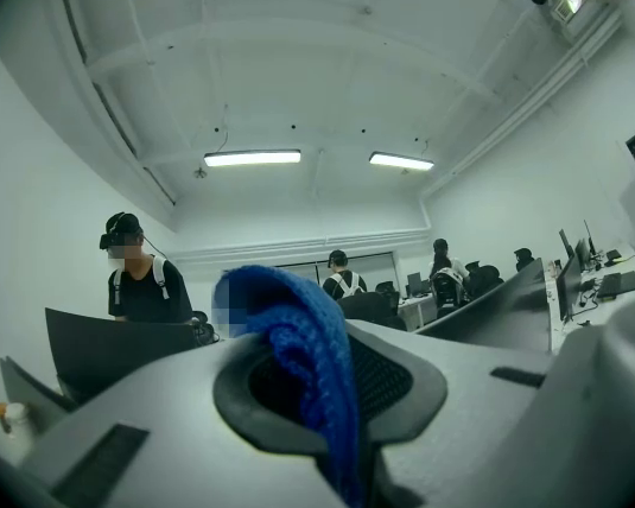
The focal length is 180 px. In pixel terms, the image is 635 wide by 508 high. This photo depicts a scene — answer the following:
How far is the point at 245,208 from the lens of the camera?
10.318 feet

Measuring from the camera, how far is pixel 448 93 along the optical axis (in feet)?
5.137

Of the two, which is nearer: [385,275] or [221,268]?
[221,268]

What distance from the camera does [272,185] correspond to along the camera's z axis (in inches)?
123.43

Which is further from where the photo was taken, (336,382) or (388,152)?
(388,152)

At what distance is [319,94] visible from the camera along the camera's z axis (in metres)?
1.693

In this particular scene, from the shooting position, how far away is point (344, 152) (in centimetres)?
266.8

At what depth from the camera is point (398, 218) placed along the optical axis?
11.856 feet

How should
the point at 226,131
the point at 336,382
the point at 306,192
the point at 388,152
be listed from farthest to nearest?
1. the point at 306,192
2. the point at 388,152
3. the point at 226,131
4. the point at 336,382

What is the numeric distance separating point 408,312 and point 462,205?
2289 millimetres

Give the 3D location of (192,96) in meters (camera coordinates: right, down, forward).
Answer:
(-1.477, -1.767, 1.369)

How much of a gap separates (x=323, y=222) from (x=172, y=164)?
9.157 feet

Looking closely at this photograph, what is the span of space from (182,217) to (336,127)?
10.435 feet

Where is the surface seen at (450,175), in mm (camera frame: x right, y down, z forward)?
(2542, -1465, 2713)

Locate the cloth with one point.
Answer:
[303, 368]

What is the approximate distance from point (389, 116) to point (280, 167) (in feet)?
6.270

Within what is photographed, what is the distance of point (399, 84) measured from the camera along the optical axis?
1.558 m

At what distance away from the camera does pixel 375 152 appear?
2.106 metres
